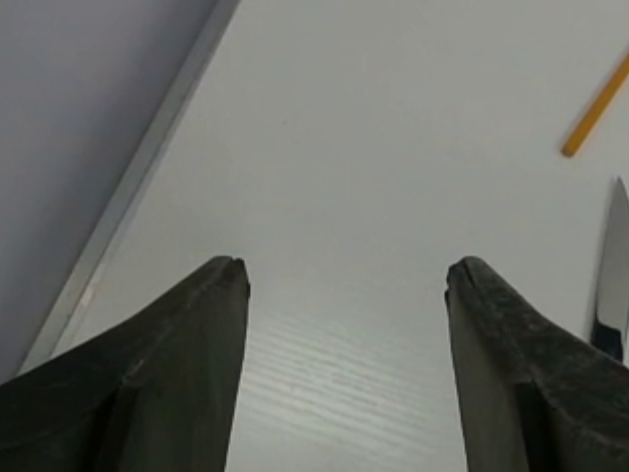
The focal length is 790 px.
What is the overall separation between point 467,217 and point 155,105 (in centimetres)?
17.1

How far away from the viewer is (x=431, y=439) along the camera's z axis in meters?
0.354

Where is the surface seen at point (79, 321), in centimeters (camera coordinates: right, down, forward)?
(-10.7, 3.8, 37.2)

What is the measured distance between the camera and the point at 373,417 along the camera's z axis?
35.7 centimetres

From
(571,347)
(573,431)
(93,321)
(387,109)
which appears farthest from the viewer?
(387,109)

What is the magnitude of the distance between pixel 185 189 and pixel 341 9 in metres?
0.130

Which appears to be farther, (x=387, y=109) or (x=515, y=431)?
(x=387, y=109)

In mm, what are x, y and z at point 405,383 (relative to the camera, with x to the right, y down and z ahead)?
(42, 67, 361)

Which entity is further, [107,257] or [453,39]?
[453,39]

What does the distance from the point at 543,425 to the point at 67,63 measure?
0.306 m

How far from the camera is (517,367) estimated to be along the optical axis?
90 mm

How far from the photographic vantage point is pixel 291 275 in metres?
0.376

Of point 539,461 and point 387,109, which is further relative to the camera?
point 387,109

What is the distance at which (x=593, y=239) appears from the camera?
15.00 inches

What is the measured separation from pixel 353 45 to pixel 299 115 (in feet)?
0.165

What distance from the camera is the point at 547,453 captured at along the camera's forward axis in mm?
70

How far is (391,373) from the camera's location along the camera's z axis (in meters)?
0.363

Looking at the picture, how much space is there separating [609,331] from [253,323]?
0.168m

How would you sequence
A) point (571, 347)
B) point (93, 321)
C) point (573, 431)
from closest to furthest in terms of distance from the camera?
point (573, 431)
point (571, 347)
point (93, 321)

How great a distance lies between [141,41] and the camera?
15.58 inches

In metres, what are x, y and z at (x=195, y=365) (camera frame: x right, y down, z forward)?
(-0.017, 0.018, 0.114)

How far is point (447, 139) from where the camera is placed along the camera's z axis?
397 mm

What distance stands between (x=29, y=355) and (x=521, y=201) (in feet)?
0.805
